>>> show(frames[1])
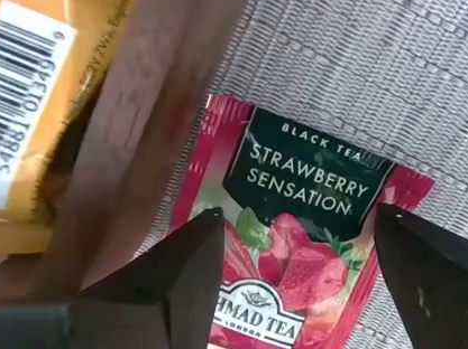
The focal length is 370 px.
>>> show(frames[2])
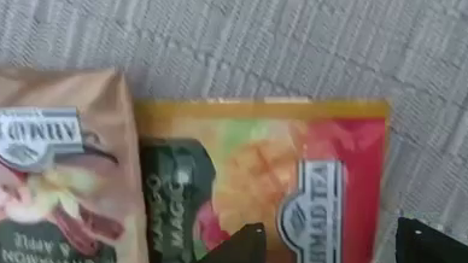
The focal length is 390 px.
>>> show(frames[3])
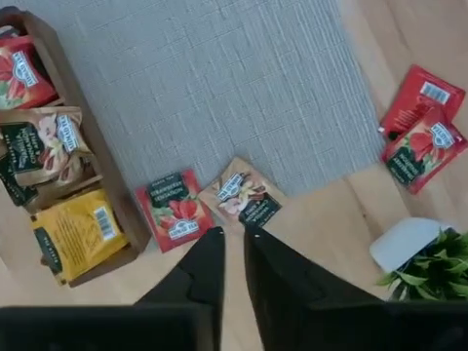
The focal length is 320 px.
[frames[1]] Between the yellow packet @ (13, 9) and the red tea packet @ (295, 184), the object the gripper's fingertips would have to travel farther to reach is the yellow packet.
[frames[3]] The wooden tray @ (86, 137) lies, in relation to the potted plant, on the left side of it in the image.
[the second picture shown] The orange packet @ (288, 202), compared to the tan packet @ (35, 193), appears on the right side in the image.
